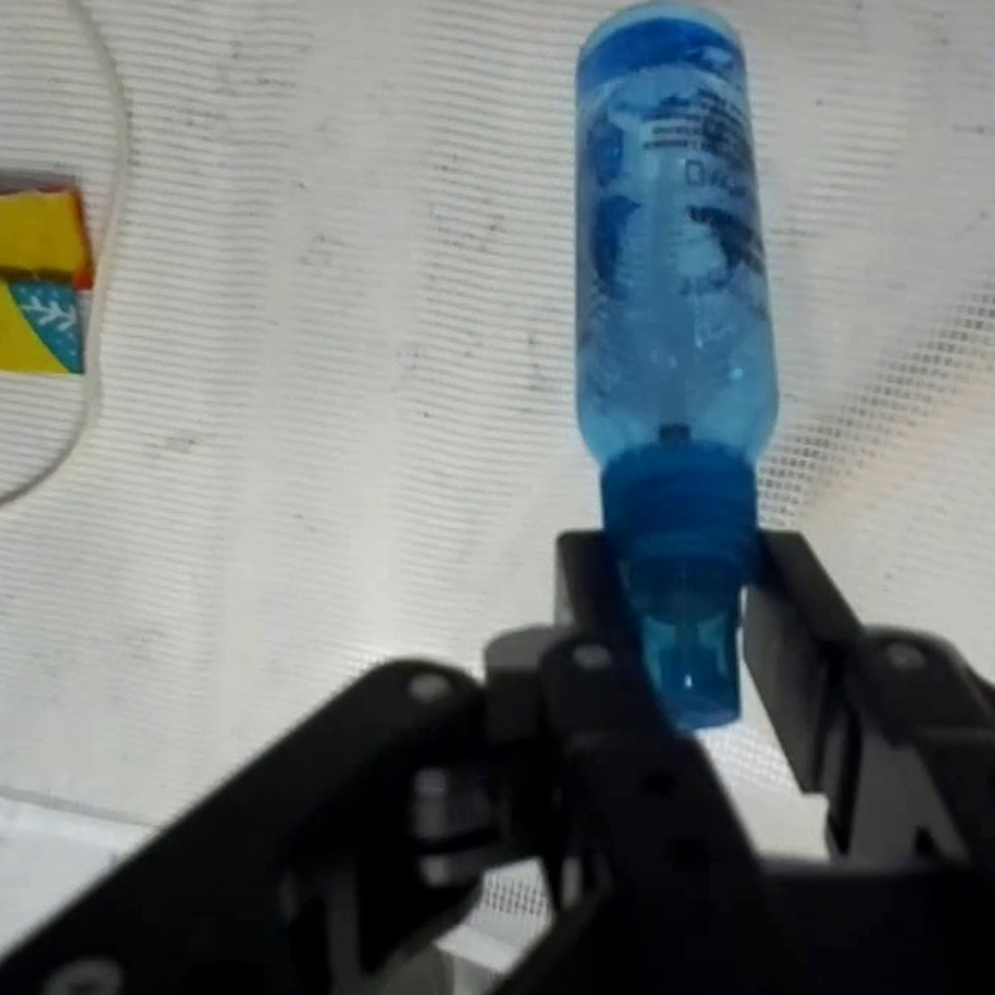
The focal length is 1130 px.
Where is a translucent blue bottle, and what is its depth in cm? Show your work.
Position in the image: (679, 366)
Edge pixels: (577, 365), (775, 365)
Apparent size = 775 - 577 = 198 px
True size ≈ 3.0 cm
Depth = focal length · true size / apparent size = 1130 · 3.0 / 198 = 17.1 cm
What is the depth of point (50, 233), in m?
0.280
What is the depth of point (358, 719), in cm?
11.4
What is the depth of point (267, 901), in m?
0.090
